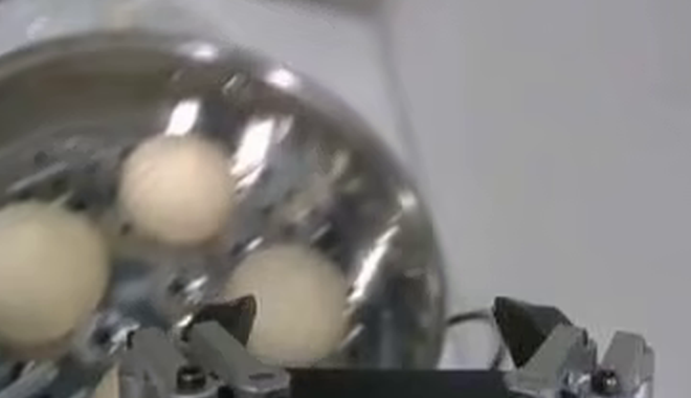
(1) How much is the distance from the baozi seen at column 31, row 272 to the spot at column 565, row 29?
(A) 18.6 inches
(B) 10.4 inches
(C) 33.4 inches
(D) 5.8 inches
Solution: (A)
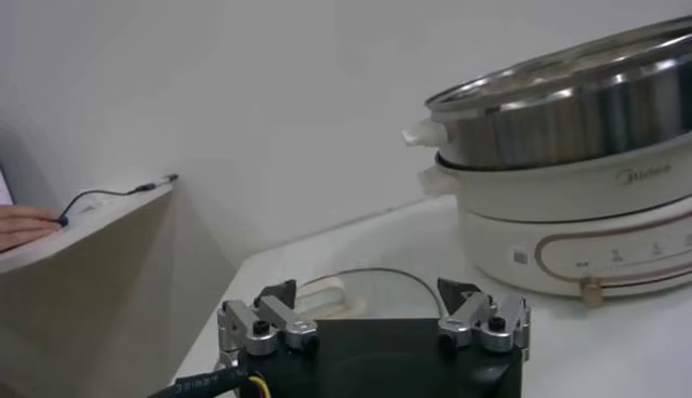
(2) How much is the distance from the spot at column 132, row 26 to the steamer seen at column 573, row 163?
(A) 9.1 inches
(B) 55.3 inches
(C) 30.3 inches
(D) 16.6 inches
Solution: (C)
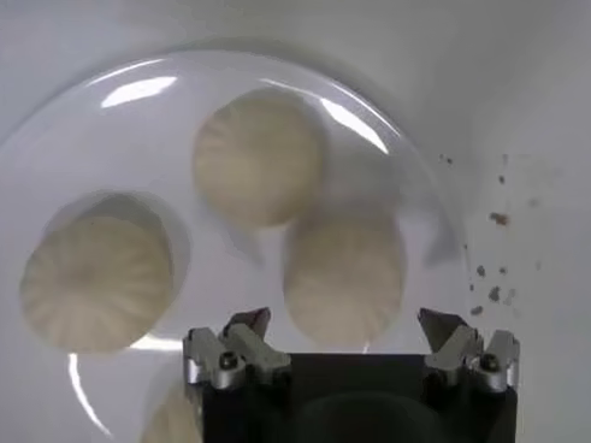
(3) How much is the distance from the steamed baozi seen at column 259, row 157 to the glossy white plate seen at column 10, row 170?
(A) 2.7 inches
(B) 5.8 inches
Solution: (B)
